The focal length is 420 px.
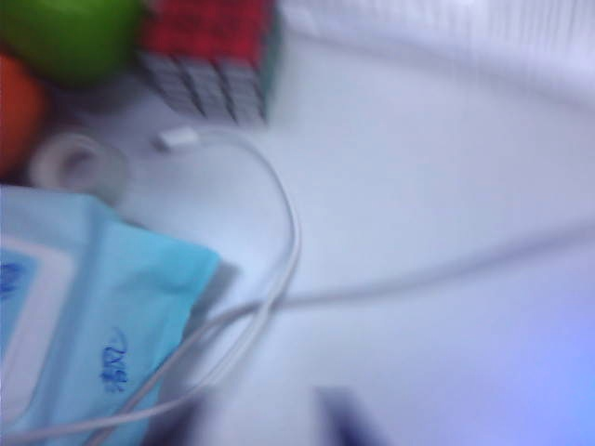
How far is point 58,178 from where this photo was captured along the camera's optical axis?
229 mm

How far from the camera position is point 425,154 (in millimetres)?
250

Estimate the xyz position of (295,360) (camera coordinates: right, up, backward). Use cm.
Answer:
(-0.5, -7.0, -21.8)

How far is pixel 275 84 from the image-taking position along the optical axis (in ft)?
0.861

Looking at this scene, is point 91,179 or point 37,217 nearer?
point 37,217

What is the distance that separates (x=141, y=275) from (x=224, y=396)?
0.075 meters

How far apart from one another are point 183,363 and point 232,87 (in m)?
0.144

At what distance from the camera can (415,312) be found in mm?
224

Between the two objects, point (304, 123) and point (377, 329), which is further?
point (304, 123)

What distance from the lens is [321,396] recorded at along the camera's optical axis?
0.213 meters

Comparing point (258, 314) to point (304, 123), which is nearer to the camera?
point (258, 314)

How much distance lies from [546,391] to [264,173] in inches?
7.39

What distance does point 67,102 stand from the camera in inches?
10.32

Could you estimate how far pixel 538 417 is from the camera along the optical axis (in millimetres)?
209

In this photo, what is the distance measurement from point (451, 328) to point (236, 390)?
0.115m

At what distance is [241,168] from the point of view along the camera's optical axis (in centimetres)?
25.0

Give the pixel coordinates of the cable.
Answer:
(295, 247)

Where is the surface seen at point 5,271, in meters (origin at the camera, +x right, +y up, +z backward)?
(-0.135, -0.021, -0.190)
